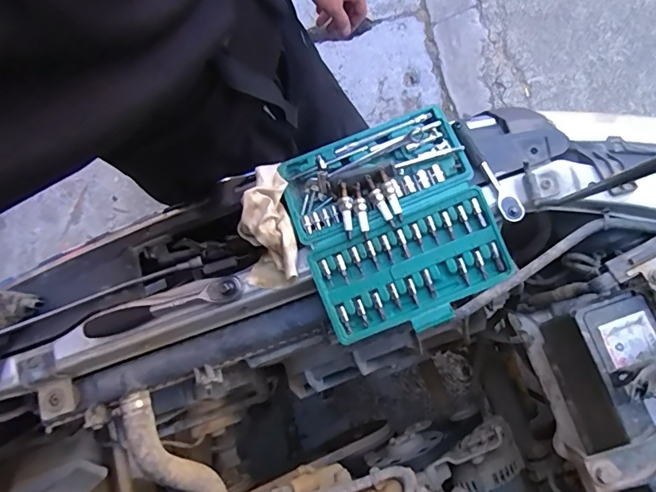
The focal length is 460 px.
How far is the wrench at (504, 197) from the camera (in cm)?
58.0
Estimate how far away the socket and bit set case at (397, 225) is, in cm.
57.2
